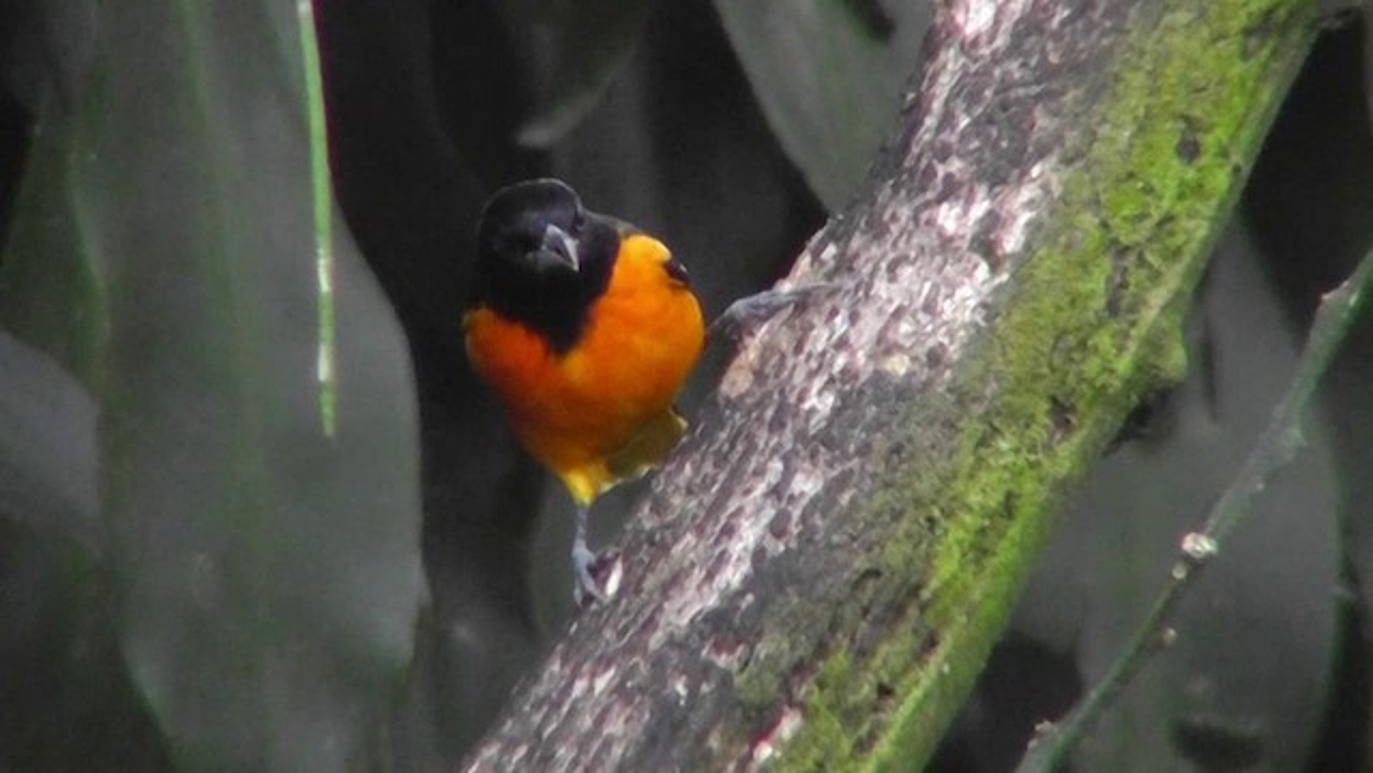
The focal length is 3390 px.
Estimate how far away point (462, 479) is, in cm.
80.8
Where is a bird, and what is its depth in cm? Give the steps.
Pixel: (580, 342)
Edges: (545, 179), (601, 600)
Size in the image = √((601 − 545)² + (600 − 179)²) = 425 px
Real size ≈ 10.5 cm
Depth = focal length × real size / size in the image = 3390 × 10.5 / 425 = 83.8 cm
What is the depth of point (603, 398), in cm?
85.3
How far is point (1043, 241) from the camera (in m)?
0.64
